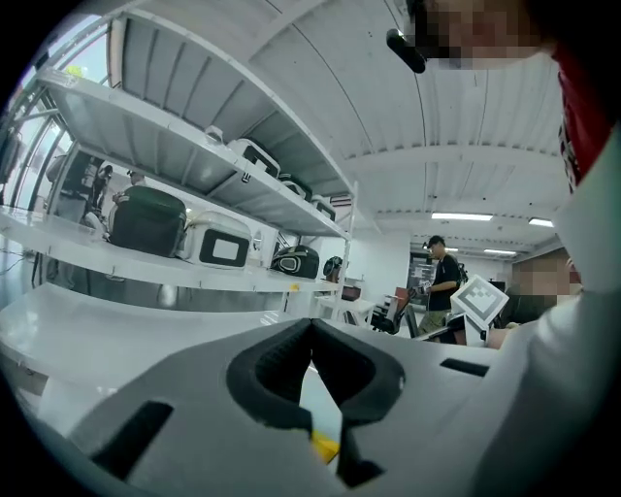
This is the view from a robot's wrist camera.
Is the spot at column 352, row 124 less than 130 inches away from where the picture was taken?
Yep.
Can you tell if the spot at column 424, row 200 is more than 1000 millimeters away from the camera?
Yep.
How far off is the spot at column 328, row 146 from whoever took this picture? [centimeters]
176.2 centimeters.
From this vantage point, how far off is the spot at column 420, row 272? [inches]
201.5 inches.
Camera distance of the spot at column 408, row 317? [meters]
0.658 meters.
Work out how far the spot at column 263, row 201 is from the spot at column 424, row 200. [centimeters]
326.3 centimeters.
